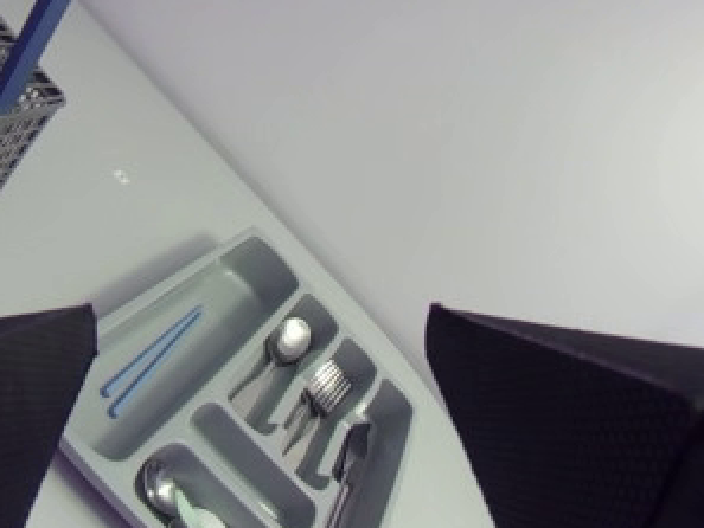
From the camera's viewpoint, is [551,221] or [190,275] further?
[551,221]

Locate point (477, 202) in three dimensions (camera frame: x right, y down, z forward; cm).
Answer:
(18.5, -8.6, 77.3)

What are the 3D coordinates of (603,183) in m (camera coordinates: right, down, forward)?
(0.377, -0.105, 0.736)

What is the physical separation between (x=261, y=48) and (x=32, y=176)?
430 millimetres

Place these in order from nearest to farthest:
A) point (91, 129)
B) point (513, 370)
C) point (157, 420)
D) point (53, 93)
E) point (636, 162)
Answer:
point (513, 370) < point (53, 93) < point (157, 420) < point (91, 129) < point (636, 162)

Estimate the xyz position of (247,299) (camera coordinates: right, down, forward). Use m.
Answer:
(-0.114, 0.040, 0.588)

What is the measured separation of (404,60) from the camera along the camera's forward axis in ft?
2.36

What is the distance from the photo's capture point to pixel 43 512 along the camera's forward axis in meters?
0.26

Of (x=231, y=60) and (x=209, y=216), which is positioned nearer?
(x=209, y=216)

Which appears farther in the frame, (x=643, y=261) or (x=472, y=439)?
(x=643, y=261)

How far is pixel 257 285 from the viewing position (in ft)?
1.96

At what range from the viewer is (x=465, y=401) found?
0.10m

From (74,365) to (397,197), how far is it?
71.8cm

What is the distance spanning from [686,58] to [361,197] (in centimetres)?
55.0

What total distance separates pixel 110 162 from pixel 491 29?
534 mm

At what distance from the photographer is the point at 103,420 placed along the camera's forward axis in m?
0.34

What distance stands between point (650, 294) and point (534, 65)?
0.41 metres

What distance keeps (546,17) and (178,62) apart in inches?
22.03

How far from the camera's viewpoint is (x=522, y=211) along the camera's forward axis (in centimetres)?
76.8

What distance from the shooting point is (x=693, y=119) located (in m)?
0.68

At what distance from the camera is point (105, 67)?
67.7 centimetres

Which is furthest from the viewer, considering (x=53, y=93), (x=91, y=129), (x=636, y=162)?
(x=636, y=162)

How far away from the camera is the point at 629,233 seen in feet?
2.48
